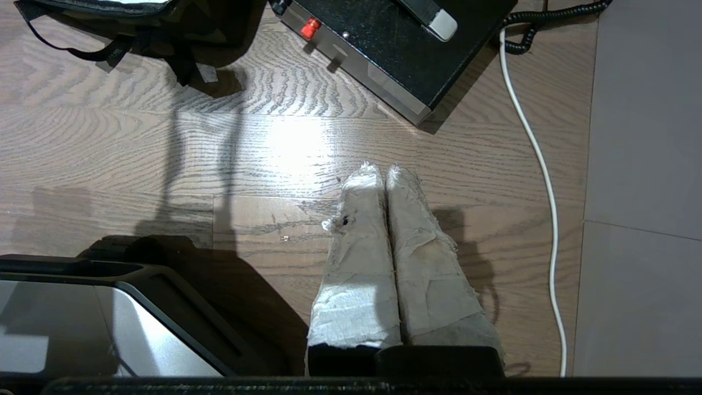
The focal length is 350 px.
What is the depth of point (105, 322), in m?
0.36
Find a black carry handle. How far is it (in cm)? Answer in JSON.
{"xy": [111, 54], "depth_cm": 55.9}
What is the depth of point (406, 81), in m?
0.42
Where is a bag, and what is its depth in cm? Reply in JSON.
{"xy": [188, 32], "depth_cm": 46.9}
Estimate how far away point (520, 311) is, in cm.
58.5
